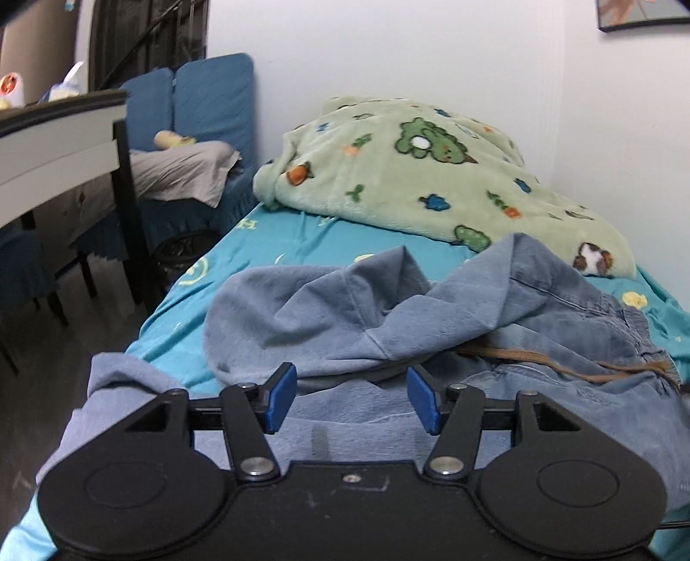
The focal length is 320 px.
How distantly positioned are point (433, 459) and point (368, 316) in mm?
268

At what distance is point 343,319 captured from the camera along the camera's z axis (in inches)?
12.87

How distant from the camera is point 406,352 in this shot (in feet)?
0.776

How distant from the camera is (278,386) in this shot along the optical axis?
115 mm

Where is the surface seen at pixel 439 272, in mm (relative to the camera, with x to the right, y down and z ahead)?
(131, -35, 474)

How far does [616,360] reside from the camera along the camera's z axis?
0.301 metres

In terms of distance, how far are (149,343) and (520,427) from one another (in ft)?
1.252

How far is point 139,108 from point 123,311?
82.4 centimetres

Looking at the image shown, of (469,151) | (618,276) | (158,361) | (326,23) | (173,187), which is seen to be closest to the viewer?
(158,361)

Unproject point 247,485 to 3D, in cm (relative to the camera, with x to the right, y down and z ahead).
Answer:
(-2.1, 3.8, 5.4)

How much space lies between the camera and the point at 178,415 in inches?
3.01

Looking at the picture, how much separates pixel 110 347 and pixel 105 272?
0.601 m

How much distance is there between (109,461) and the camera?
0.049 metres

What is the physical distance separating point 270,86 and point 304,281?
1.067 metres

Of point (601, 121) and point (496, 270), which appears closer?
point (496, 270)

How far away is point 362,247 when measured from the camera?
0.542 meters

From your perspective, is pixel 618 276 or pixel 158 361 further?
pixel 618 276

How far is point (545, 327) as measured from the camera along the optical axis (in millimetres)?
358

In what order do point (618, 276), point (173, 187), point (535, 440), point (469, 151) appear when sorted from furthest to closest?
point (173, 187) > point (469, 151) > point (618, 276) > point (535, 440)

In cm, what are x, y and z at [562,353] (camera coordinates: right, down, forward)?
(24.2, 6.6, 30.9)

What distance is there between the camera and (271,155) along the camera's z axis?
45.66 inches

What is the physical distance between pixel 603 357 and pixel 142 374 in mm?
504

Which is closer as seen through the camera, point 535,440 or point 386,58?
point 535,440
